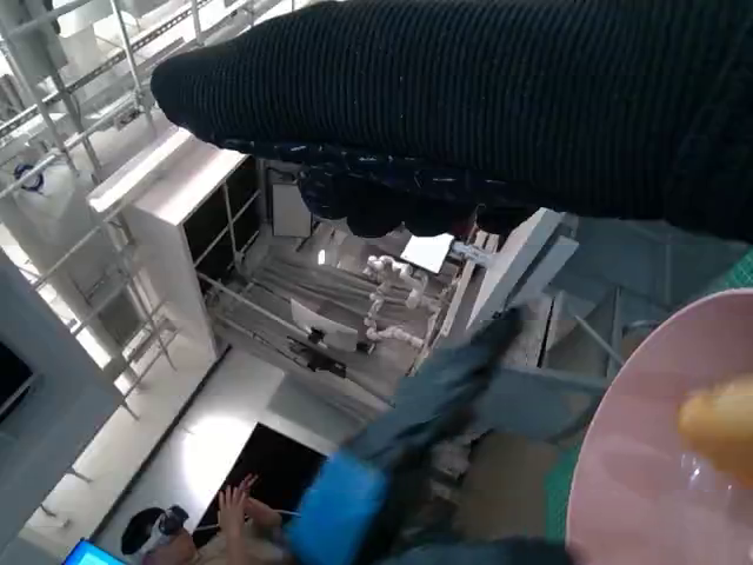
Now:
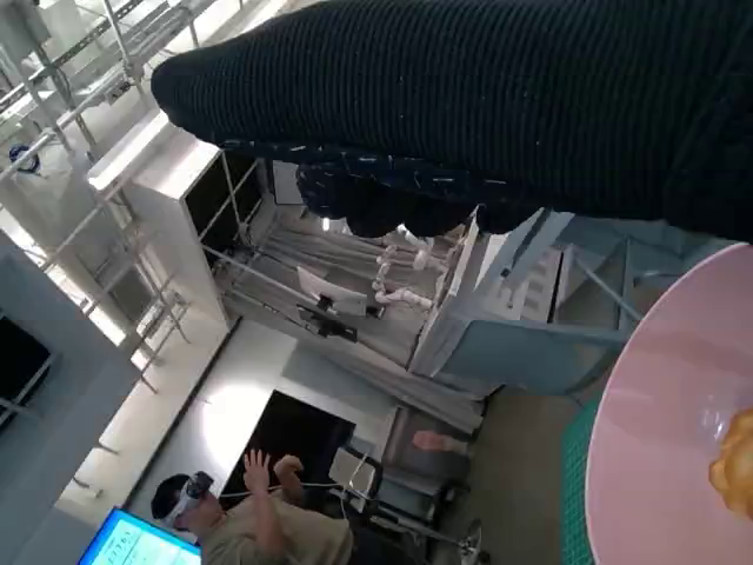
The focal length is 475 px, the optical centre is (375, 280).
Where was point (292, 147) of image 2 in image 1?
on the gripper
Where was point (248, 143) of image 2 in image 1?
on the gripper
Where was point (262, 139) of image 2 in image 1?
on the gripper
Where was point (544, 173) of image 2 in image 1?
on the gripper
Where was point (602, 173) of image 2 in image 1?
on the gripper
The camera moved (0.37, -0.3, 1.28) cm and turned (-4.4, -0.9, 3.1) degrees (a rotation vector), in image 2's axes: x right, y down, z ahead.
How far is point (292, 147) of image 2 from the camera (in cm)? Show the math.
In image 1: it moves with the camera, so can't triangulate
Depth ≈ 8.2 cm
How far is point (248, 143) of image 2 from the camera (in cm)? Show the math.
In image 1: it moves with the camera, so can't triangulate
Depth ≈ 8.5 cm
